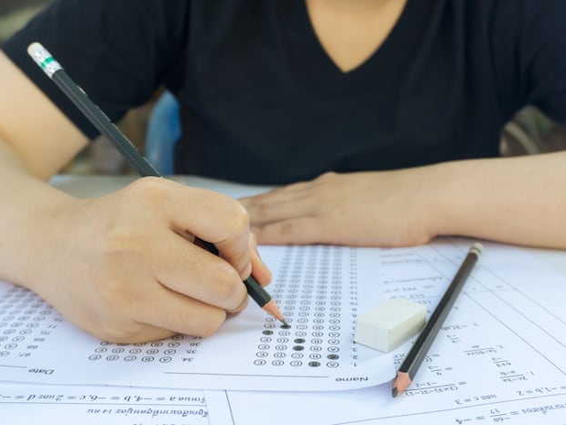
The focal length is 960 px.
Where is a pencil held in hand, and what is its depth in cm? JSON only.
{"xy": [129, 152], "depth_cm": 45.7}
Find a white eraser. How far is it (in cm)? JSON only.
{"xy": [389, 323], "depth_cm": 42.7}
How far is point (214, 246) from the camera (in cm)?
43.4
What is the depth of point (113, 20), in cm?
65.9
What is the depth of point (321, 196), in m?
0.590
